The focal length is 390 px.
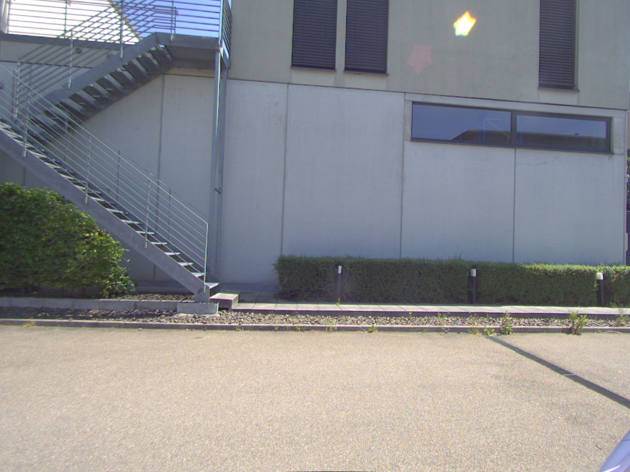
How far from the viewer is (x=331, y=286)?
812 centimetres

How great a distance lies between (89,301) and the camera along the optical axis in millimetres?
6833

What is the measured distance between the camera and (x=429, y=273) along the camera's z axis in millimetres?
8168

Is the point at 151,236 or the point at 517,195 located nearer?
the point at 151,236

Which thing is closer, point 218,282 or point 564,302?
point 218,282

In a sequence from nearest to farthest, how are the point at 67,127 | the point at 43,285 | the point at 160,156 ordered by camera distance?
the point at 43,285 < the point at 67,127 < the point at 160,156

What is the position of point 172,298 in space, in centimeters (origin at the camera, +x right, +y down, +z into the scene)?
(-251, 106, 705)

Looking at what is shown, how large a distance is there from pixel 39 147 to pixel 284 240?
5.14 metres

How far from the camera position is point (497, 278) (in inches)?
323

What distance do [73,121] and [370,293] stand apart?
22.6 ft

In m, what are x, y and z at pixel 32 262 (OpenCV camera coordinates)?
(-4.70, 0.42, 6.75)

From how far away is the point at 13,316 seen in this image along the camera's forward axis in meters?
6.44

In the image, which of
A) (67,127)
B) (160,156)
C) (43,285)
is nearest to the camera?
(43,285)

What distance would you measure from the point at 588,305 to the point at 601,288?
0.96 m

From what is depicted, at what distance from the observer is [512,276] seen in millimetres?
8246

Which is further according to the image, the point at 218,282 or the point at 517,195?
the point at 517,195

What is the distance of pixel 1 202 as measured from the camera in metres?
6.73

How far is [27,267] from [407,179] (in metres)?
7.73

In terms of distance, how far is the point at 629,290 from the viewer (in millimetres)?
8377

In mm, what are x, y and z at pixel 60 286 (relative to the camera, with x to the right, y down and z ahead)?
(-4277, 822, 6800)

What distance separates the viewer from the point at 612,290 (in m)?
8.61

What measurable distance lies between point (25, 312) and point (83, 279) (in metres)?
0.94

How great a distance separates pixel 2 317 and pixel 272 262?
489 cm
